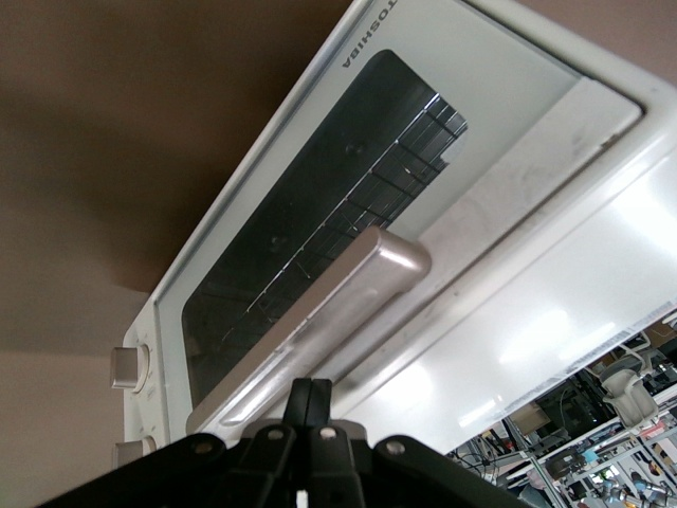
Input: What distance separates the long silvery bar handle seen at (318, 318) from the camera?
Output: Around 14.5 centimetres
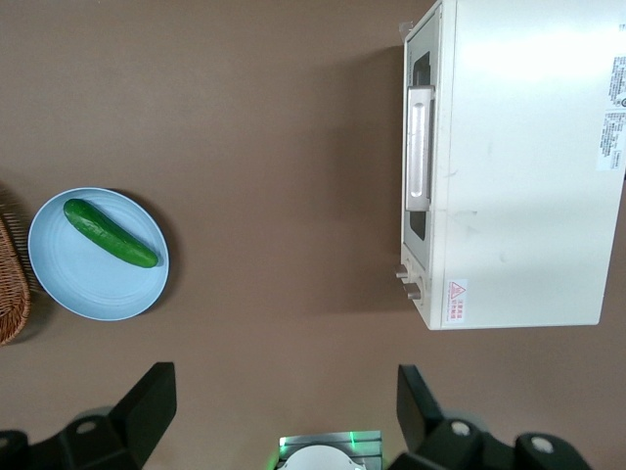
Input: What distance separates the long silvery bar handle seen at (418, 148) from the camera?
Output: Around 40.8 centimetres
